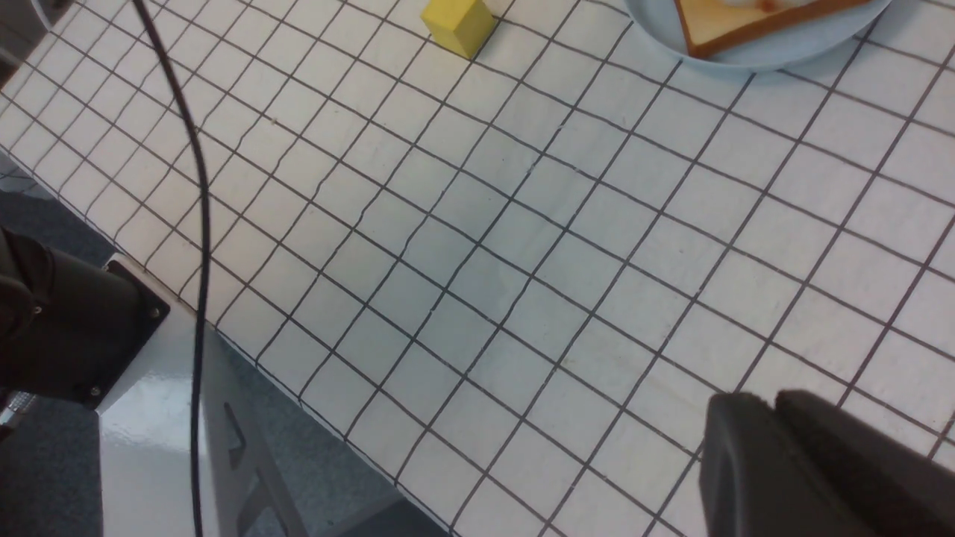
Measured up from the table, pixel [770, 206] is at 0 mm.
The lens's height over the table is 412 mm.
